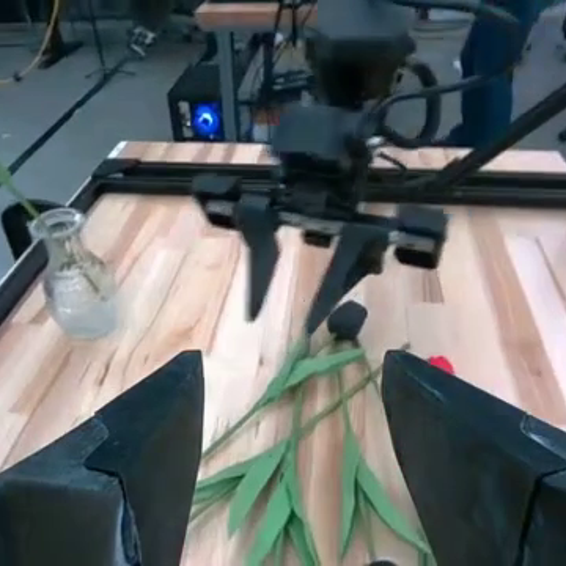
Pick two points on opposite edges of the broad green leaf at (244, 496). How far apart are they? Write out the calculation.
True span: about 7.1 cm
Edges: (228, 524), (275, 449)
Apparent span = sqrt((275 - 228)^2 + (524 - 449)^2) = 89 px
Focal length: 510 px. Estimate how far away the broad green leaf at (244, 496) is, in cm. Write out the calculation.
Distance from the camera = focal length * true span / apparent span = 510 * 7.1 / 89 = 40.7 cm
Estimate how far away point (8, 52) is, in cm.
450.0
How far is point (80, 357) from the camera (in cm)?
52.8
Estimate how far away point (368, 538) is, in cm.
36.9
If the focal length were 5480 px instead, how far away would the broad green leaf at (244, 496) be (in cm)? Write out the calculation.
Distance from the camera = focal length * true span / apparent span = 5480 * 7.1 / 89 = 437.2 cm
